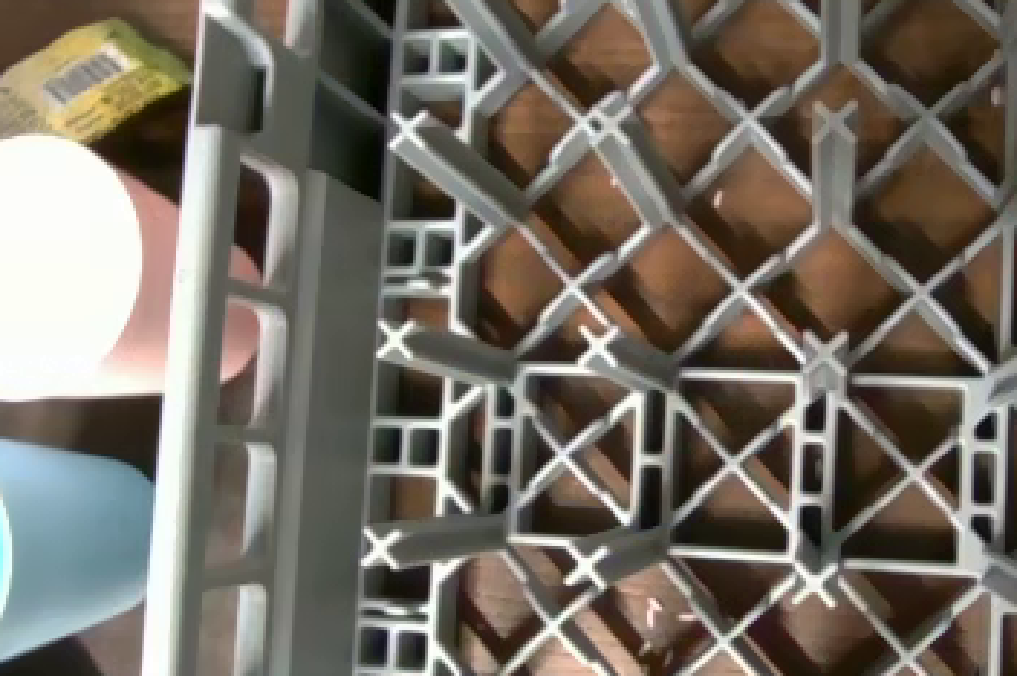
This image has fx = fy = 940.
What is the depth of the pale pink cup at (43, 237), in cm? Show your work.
Real span ~ 7.5 cm
Endpoints: (43, 137), (43, 397)
Apparent span = 397 - 137 = 260 px
Depth = focal length * real span / apparent span = 940 * 7.5 / 260 = 27.1 cm
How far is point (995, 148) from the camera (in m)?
0.29
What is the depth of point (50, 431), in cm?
35.8
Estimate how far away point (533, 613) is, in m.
0.31
